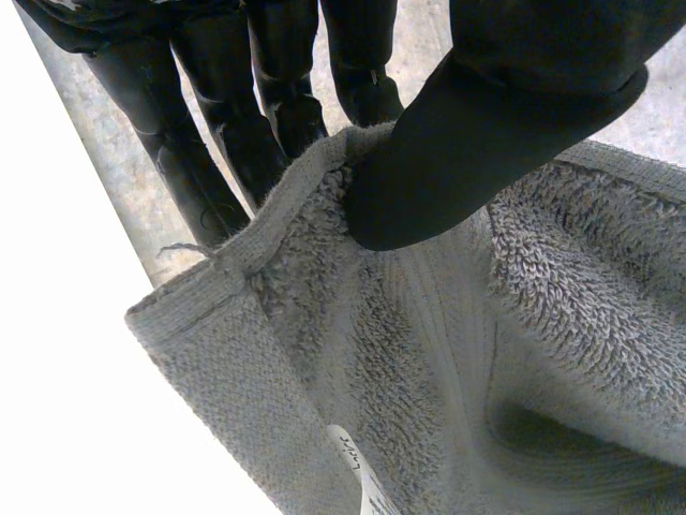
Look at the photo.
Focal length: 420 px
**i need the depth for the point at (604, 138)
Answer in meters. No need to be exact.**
0.69 meters.

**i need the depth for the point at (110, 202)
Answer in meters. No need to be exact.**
0.65 meters.

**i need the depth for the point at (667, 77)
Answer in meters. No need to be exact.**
0.67 meters.

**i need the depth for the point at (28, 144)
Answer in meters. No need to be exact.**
0.59 meters.

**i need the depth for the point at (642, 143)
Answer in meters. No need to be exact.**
0.69 meters.

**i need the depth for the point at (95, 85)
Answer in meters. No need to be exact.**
0.62 meters.

